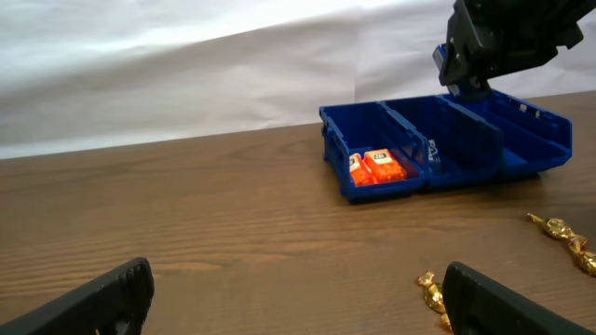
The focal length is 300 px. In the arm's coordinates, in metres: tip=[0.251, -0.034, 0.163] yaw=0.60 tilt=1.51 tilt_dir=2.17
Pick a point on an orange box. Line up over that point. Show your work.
Orange box: pixel (387, 170)
Where the gripper would land: below the image
Offset right in the image ≈ 0.102 m
Offset up in the image ≈ 0.284 m
Image right, in the arm's axes = (cos(yaw), sin(yaw)) = (cos(0.60), sin(0.60)) = (0.825, 0.565)
Image up, in the arm's axes = (-sin(yaw), cos(yaw)) = (-0.565, 0.825)
Move = offset right × image right + offset up × image up = 0.102 × (0.825, 0.565) + 0.284 × (-0.565, 0.825) = (-0.076, 0.292) m
Goal = tip + move = (0.251, -0.034) + (-0.076, 0.292) = (0.175, 0.258) m
Length of the move = √((-0.076)² + 0.292²) = 0.302 m
Lined up before moving (within 0.02 m)? 0.302 ≥ 0.02, so no
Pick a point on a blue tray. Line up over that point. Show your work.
Blue tray: pixel (499, 139)
Where the gripper would land: below the image
Offset right in the image ≈ 0.239 m
Offset up in the image ≈ 0.293 m
Image right, in the arm's axes = (cos(yaw), sin(yaw)) = (cos(0.60), sin(0.60)) = (0.825, 0.565)
Image up, in the arm's axes = (-sin(yaw), cos(yaw)) = (-0.565, 0.825)
Move = offset right × image right + offset up × image up = 0.239 × (0.825, 0.565) + 0.293 × (-0.565, 0.825) = (0.032, 0.377) m
Goal = tip + move = (0.251, -0.034) + (0.032, 0.377) = (0.283, 0.343) m
Length of the move = √(0.032² + 0.377²) = 0.378 m
Lined up before moving (within 0.02 m)? 0.378 ≥ 0.02, so no
